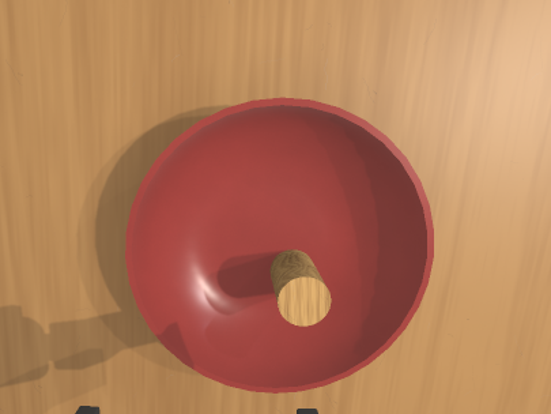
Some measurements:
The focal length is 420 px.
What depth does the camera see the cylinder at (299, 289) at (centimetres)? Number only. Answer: 18.3
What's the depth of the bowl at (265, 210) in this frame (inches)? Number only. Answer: 8.5
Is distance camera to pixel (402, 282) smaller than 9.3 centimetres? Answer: nope
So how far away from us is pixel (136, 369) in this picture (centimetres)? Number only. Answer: 23.0
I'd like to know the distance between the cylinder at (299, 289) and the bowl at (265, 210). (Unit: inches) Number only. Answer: 2.0
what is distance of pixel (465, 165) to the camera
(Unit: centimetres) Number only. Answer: 22.5
